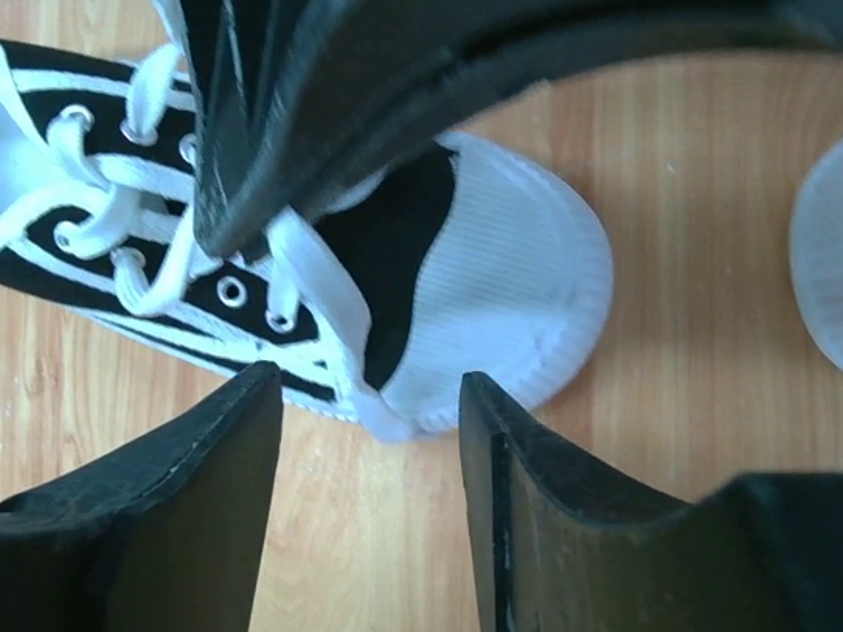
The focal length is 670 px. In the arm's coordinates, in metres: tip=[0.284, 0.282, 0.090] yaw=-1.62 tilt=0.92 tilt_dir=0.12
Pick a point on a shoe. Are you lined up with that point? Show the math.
Shoe: at (5, 149)
Spot straight below the gripper: (404, 370)
Offset right in the picture ≈ -0.143 m
Offset up in the picture ≈ 0.075 m
Picture right, in the arm's axes = (cos(yaw), sin(yaw)) = (cos(-1.62), sin(-1.62)) = (-0.049, -0.999)
Picture up, in the arm's axes = (-sin(yaw), cos(yaw)) = (0.999, -0.049)
Move = offset right * picture right + offset up * picture up = -0.143 * (-0.049, -0.999) + 0.075 * (0.999, -0.049) = (0.082, 0.139) m
Goal = tip + move = (0.284, 0.282) + (0.082, 0.139) = (0.366, 0.421) m
Length of the move = sqrt(0.082^2 + 0.139^2) = 0.161 m
Lined up (within 0.02 m)? 0.161 >= 0.02, so no
